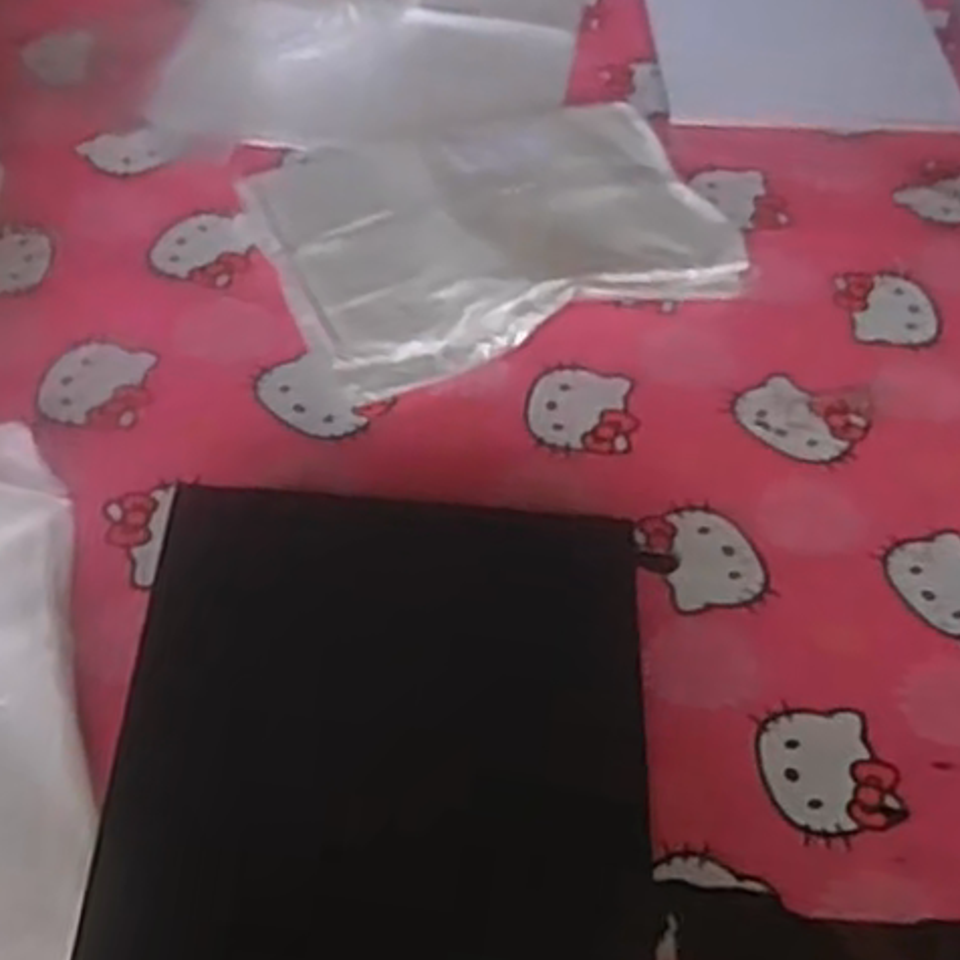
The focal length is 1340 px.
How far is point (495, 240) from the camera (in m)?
0.950
